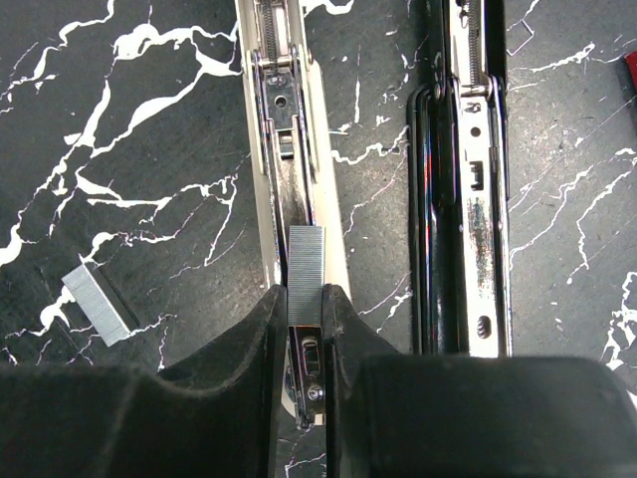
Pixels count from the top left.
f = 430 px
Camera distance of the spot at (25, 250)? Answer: approx. 7.6 inches
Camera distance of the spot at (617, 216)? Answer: approx. 7.1 inches
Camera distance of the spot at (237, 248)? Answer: approx. 7.4 inches
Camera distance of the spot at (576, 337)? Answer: approx. 7.2 inches
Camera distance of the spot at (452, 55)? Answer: approx. 6.1 inches
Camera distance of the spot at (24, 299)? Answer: approx. 7.6 inches
